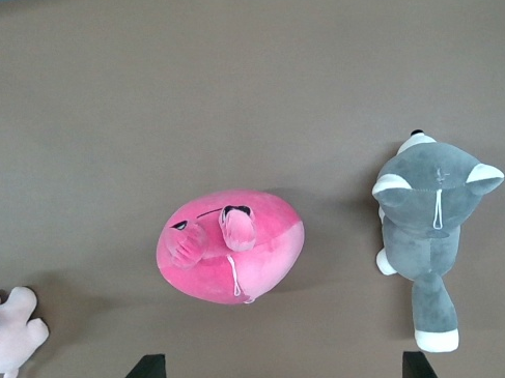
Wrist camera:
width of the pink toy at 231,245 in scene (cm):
17.6
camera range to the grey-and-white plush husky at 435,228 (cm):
45.2
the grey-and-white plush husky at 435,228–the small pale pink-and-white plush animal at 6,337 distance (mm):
598
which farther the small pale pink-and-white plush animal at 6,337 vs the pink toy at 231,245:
small pale pink-and-white plush animal
